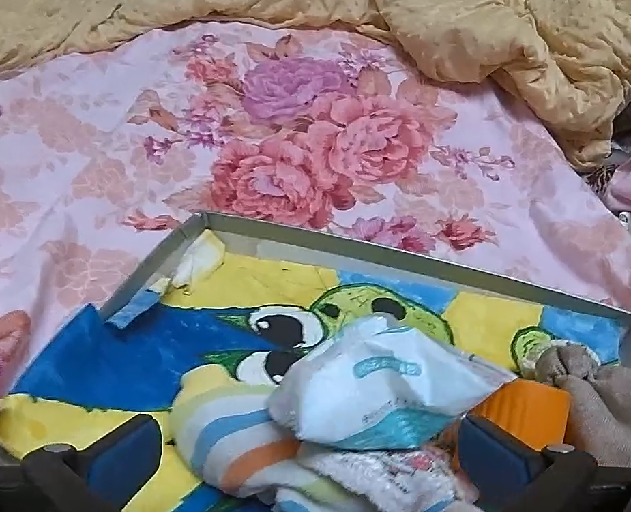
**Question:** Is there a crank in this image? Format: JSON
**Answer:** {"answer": false}

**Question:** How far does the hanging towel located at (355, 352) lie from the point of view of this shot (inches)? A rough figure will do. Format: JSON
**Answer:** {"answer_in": null}

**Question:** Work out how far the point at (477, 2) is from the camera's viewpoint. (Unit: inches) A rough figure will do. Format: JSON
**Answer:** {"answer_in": 23}

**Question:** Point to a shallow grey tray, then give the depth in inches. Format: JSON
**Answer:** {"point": [430, 265], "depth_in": 14}

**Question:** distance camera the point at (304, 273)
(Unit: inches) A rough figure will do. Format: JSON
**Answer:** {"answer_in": 15}

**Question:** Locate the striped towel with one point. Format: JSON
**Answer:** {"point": [333, 491]}

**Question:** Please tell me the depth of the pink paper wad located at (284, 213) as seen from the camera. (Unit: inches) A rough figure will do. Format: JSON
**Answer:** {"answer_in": null}

